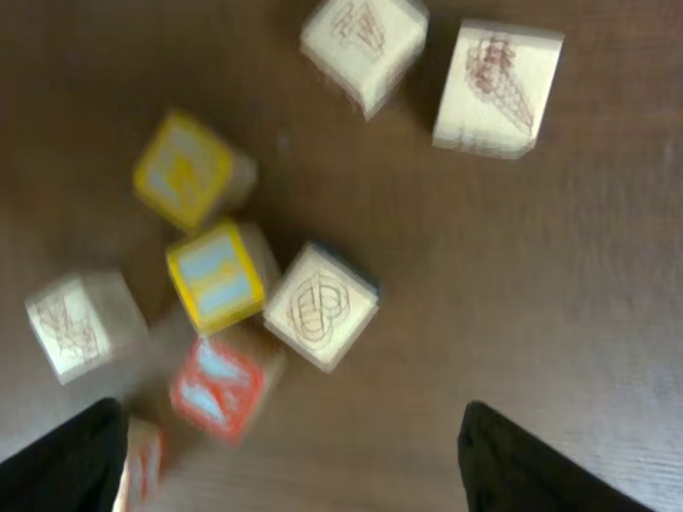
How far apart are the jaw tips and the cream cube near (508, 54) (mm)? 128 millimeters.
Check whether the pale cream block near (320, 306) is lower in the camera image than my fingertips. No.
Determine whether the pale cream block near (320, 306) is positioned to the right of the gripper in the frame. Yes.
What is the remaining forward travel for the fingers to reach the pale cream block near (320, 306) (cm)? 6.9 centimeters.
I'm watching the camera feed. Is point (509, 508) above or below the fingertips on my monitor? Below.
